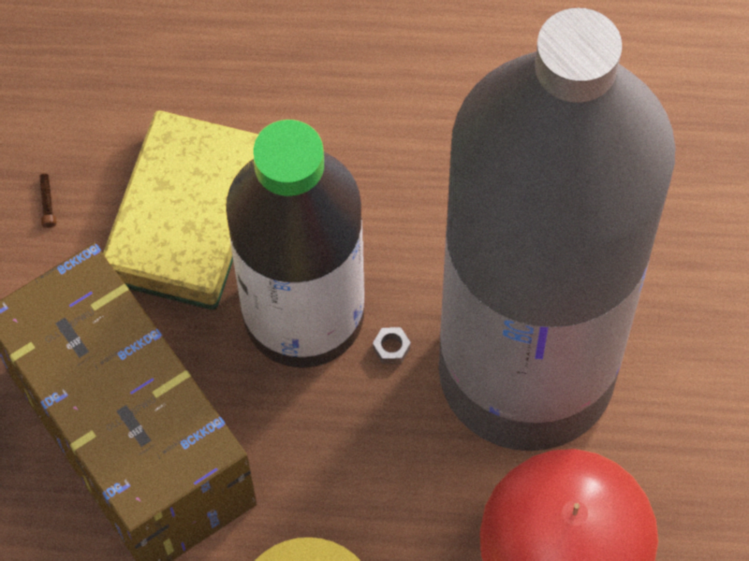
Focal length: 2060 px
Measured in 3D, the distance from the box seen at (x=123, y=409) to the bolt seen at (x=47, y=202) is 16.3 centimetres.
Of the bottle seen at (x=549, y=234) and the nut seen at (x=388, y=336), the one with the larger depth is the nut.
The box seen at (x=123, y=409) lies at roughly 93.4 centimetres from the camera.
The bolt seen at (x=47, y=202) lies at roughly 105.3 centimetres from the camera.
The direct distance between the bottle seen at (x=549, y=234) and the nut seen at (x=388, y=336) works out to 24.7 centimetres.
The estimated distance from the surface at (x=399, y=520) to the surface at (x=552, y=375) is 12.5 centimetres.
